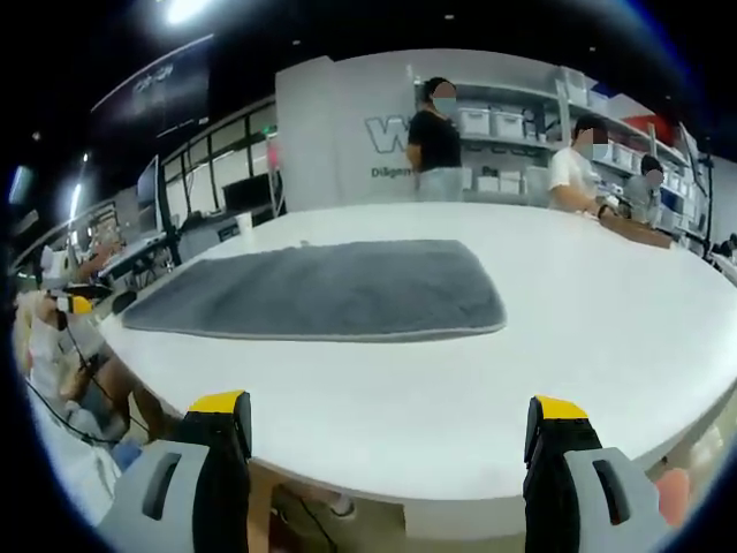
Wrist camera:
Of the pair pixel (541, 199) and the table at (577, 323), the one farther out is pixel (541, 199).
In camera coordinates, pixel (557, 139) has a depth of 1.94 metres.
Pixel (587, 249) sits 0.45 metres from the camera.
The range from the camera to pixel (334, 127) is 2.38 metres.
